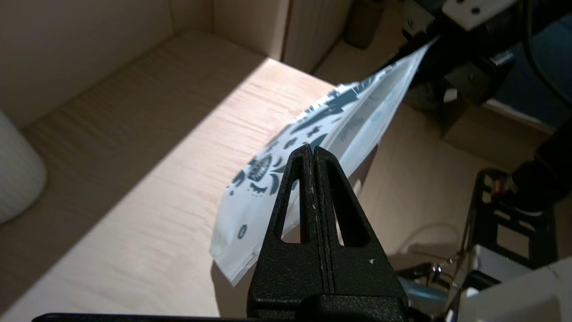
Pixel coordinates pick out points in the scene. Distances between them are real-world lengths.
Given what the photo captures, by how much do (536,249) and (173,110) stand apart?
676 millimetres

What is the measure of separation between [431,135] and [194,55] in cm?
140.3

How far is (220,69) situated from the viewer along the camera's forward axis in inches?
16.68

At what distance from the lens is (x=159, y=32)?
42.7cm

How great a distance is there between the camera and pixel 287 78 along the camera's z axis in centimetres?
43.4

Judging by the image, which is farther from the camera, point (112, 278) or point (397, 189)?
point (397, 189)

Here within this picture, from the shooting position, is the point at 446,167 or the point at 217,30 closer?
the point at 217,30

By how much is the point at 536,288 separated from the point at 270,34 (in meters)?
0.47

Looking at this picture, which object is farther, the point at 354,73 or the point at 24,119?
the point at 354,73

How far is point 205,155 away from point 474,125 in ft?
4.66

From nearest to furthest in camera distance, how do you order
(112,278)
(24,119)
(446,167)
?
(112,278) → (24,119) → (446,167)

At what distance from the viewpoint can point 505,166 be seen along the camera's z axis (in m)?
1.41

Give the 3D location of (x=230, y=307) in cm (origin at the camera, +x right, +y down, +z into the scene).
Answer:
(-4.6, 11.9, 24.2)

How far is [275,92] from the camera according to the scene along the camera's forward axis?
412mm

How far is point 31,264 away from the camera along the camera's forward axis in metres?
0.24

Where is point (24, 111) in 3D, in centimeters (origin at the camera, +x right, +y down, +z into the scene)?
(-28.0, -5.9, 30.8)

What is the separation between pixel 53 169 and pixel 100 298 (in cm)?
14.8

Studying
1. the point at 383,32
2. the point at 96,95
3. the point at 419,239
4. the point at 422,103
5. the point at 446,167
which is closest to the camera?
the point at 96,95

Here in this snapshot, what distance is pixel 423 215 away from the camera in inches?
48.01

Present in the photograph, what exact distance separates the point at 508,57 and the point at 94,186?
37.2 centimetres

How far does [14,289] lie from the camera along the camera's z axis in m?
0.23

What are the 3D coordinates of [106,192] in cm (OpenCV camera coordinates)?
(-17.7, 2.6, 28.5)

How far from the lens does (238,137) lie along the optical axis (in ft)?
1.16
